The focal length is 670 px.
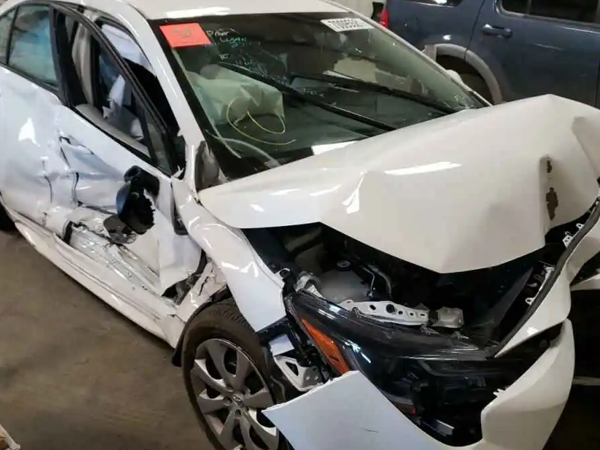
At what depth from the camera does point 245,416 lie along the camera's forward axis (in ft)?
7.02

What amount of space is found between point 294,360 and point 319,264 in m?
0.33

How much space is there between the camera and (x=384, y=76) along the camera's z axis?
287 cm

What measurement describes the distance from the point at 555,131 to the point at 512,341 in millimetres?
810

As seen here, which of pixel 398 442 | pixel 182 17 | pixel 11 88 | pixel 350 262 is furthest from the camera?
pixel 11 88

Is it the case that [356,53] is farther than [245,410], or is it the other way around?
[356,53]

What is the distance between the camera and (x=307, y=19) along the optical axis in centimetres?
292

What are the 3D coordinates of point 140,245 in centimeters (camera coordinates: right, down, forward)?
(-64, 8, 273)

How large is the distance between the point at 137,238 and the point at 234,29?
0.93 meters

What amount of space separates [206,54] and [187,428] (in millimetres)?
1400

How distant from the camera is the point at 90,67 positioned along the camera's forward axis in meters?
2.97

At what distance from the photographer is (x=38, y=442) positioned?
249 centimetres

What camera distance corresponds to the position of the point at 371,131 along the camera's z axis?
8.23 ft

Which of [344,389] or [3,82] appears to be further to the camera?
[3,82]

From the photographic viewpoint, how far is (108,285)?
2.91 m

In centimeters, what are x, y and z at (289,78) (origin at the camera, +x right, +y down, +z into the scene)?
(-4, -57, 265)

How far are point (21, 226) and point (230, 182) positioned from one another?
208cm

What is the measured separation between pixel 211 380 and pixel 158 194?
67 cm

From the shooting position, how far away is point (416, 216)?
1.76m

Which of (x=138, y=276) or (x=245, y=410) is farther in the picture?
(x=138, y=276)

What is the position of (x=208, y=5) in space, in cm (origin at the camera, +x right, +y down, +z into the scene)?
(-37, -89, 277)

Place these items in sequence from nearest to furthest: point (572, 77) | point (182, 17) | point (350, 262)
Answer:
point (350, 262) < point (182, 17) < point (572, 77)

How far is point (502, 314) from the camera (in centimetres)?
188
